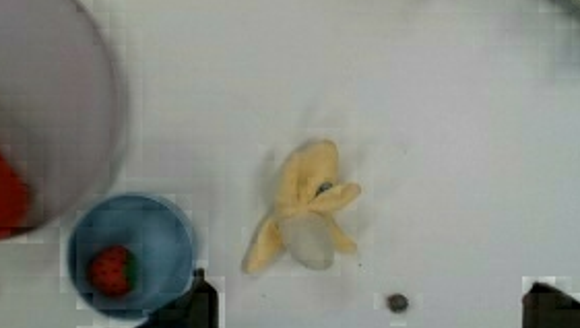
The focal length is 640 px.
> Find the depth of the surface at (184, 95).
I'd say 53.9 cm.
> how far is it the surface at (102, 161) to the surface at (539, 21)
Estimated: 40.0 cm.
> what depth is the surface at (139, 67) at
The surface at (139, 67) sits about 53.3 cm away.
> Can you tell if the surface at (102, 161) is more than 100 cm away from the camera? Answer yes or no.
No
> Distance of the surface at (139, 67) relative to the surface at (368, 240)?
roughly 24.5 cm
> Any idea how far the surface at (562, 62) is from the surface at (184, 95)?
Around 33.4 cm.
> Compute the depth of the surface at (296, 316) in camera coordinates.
It's 53.7 cm away.
